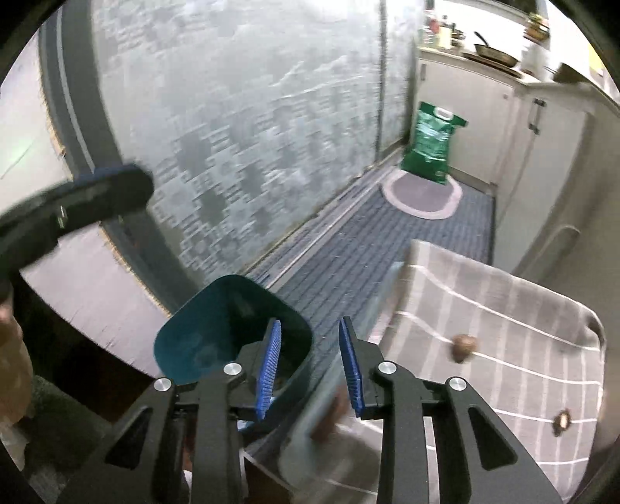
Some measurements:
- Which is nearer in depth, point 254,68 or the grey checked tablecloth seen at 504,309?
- It looks like the grey checked tablecloth seen at 504,309 is nearer.
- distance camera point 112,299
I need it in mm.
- It's about 275 mm away.
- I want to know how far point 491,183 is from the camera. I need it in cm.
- Close to 100.8 cm.
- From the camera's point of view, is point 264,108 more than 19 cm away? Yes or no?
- yes
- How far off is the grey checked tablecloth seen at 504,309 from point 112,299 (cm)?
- My estimate is 49.3 cm.
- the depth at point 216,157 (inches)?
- Close to 15.0 in.
